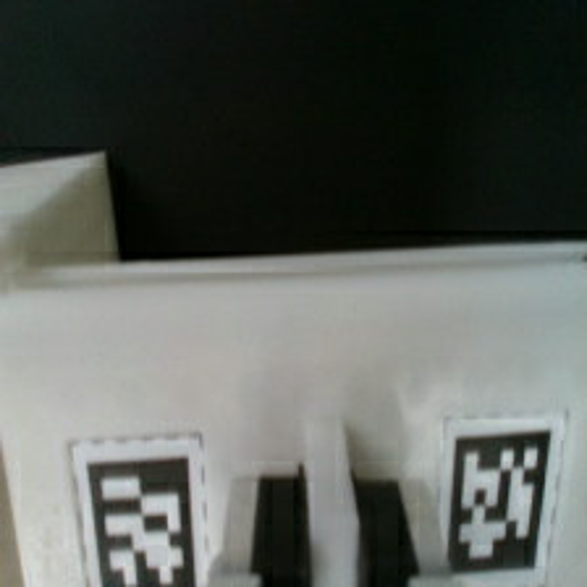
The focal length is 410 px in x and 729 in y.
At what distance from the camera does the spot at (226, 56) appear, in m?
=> About 0.122 metres.
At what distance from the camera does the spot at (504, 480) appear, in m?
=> About 0.114 metres.
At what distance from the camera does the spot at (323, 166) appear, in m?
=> About 0.129 metres.
